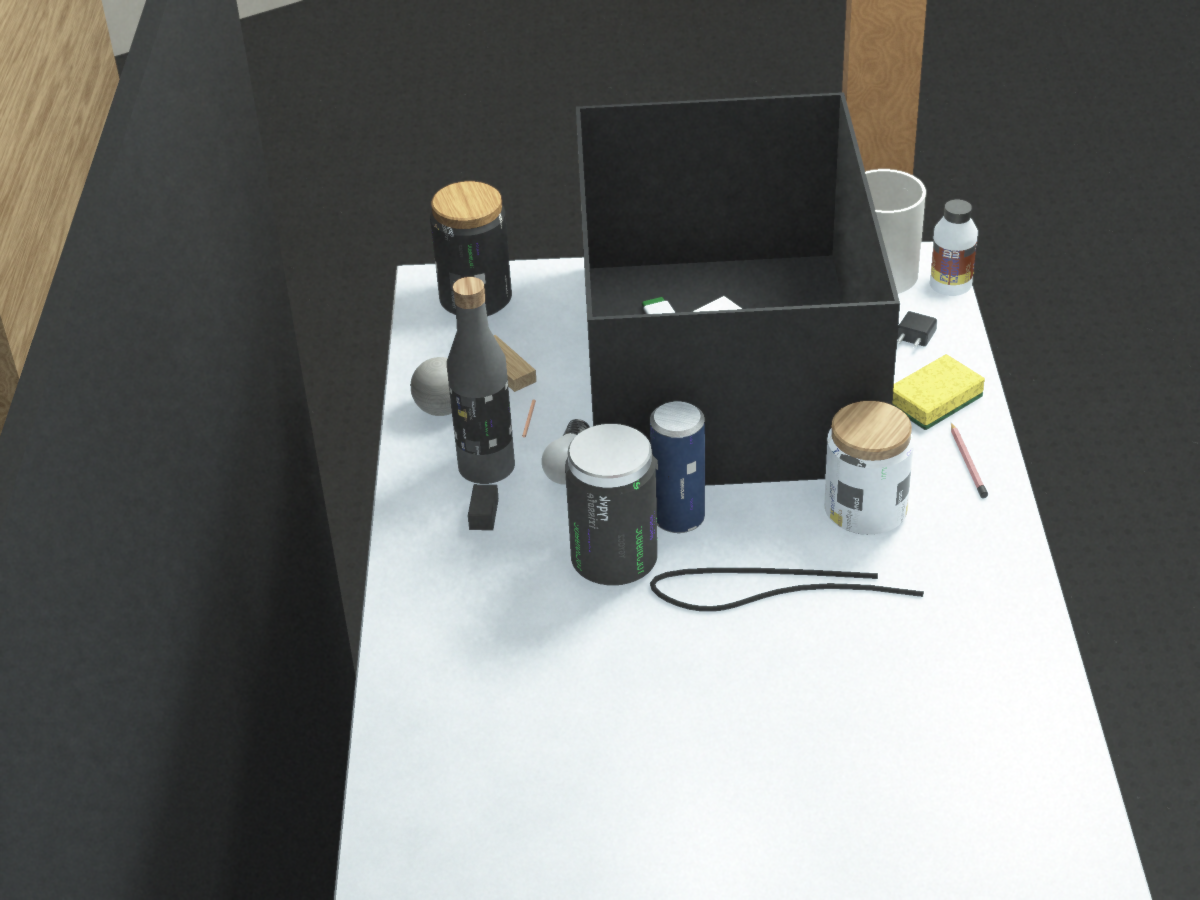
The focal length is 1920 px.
In camera coordinates, the jar at (868, 467) has a depth of 1.9 metres.
Ranking the block at (483, 507) and pixel (1173, 12) by depth, the farther comes out as pixel (1173, 12).
As the crow flies, the pencil at (969, 462) to the block at (483, 507) is 0.5 metres.
From the viewpoint of this photo, pixel (741, 405) is 1.9 metres away.
Along the camera's viewing axis, the pencil at (969, 462) is 2.0 metres out.
The 3D distance between pixel (607, 184) and the jar at (868, 467) comes to 0.5 metres.
The image puts pixel (611, 174) at a depth of 2.2 metres.
Seen from the camera, pixel (435, 379) lies at a depth of 2.0 metres.
